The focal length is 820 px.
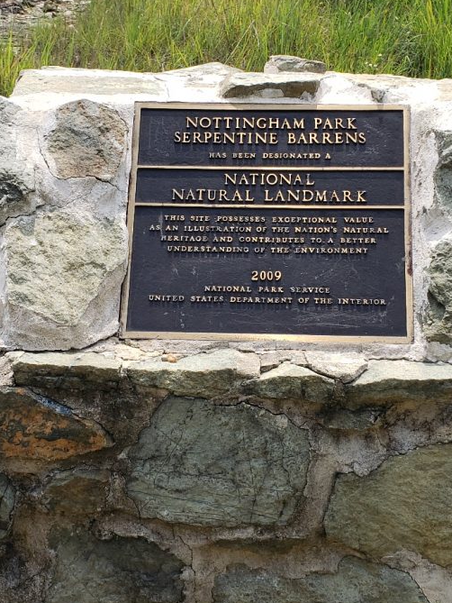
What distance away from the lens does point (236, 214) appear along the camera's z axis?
249 cm

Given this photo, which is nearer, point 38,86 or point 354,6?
point 38,86

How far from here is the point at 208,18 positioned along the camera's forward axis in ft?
16.6

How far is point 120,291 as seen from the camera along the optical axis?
7.85ft

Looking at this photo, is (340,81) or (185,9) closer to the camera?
(340,81)

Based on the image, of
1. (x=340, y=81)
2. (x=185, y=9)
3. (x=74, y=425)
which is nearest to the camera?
(x=74, y=425)

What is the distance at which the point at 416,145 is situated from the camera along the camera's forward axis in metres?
2.49

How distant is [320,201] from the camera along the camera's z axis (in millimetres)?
2480

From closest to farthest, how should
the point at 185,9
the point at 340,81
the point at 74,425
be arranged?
the point at 74,425, the point at 340,81, the point at 185,9

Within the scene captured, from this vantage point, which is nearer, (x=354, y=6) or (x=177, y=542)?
(x=177, y=542)

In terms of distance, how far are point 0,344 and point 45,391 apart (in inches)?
7.6

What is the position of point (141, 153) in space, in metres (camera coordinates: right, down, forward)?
(-0.26, -0.46, 2.55)

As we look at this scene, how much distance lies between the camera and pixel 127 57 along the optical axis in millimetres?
4965

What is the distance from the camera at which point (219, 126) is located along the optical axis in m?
2.58

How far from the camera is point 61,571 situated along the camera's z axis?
2.34 metres

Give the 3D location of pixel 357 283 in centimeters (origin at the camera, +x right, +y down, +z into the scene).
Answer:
(38, -5, 237)

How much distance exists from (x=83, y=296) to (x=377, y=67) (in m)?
3.23

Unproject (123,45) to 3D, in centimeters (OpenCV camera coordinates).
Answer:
(-63, -159, 509)

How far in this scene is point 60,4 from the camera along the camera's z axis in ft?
19.6

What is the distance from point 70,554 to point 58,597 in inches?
4.9

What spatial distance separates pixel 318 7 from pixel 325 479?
3.96 meters

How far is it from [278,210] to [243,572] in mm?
1062

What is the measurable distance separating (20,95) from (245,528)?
4.99 ft
